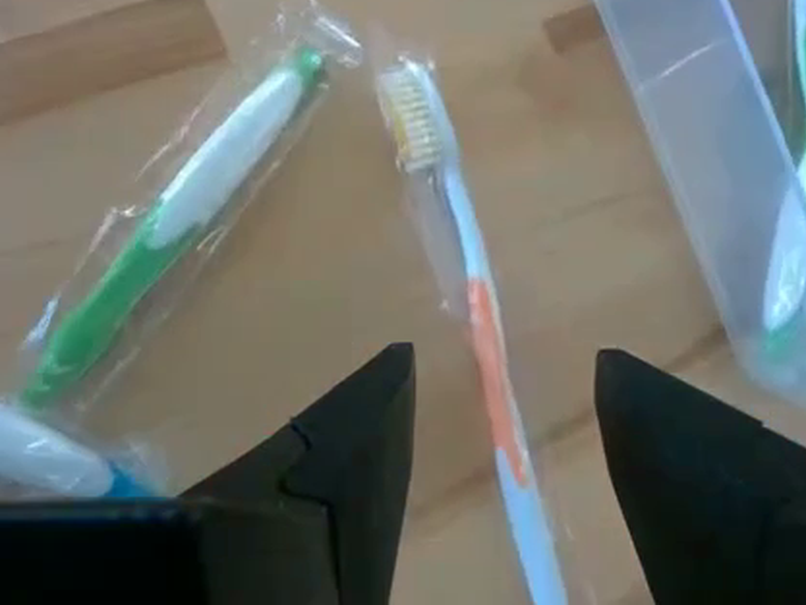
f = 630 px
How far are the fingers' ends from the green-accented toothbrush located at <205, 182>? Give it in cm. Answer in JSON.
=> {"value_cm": 10.4}
